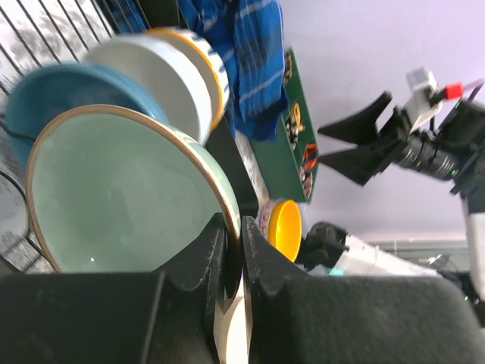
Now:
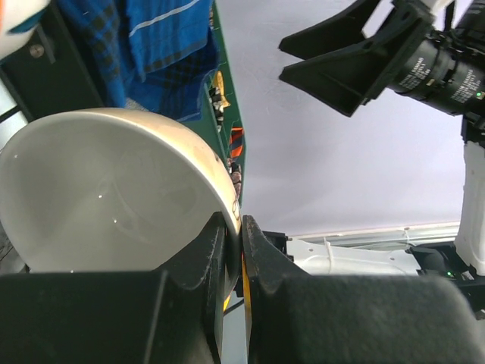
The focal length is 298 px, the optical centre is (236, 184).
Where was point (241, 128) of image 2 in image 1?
[315, 144]
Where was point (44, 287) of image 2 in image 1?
on the gripper
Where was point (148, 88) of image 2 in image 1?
[247, 124]
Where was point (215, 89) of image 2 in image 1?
[291, 118]
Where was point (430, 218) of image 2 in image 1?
out of view
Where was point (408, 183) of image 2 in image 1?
hidden
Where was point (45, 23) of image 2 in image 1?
hidden
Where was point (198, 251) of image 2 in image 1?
on the gripper
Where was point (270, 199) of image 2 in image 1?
[342, 205]
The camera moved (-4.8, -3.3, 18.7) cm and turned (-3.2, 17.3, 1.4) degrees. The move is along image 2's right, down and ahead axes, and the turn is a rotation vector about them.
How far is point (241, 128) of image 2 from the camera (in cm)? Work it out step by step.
Same point in image 1: (315, 144)
Lens distortion: small
With the camera's turn undone = (315, 144) rotated by (3.2, -17.3, -1.4) degrees = (222, 128)
Parallax in x = 222 − 241 = -19 px
Pixels from centre = 222 − 236 = -14 px
Depth = (focal length × move right − pixels from centre × move ahead) / parallax = (298 × (-4.8) − (-14) × 18.7) / (-19) = (-1430.4 − (-261.8)) / (-19) = -1168.6 / (-19) = 61.5 cm
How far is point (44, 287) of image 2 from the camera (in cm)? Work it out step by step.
Same point in image 1: it moves with the camera, so can't triangulate
Estimated depth ≈ 3.2 cm
